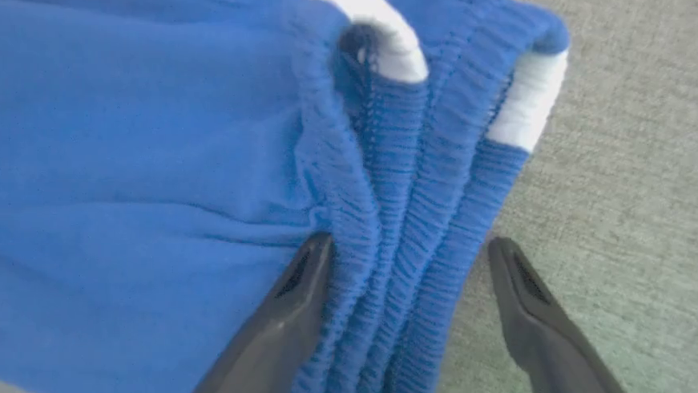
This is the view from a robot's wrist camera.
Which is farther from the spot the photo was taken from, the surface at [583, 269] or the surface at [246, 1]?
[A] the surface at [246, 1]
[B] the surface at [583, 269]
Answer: [A] the surface at [246, 1]
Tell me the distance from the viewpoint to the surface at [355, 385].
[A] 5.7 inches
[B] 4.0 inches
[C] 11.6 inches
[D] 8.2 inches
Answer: [B] 4.0 inches
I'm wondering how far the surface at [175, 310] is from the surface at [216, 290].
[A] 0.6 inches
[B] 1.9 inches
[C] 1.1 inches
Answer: [A] 0.6 inches
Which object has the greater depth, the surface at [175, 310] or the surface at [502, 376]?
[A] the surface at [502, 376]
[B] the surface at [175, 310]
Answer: [B] the surface at [175, 310]
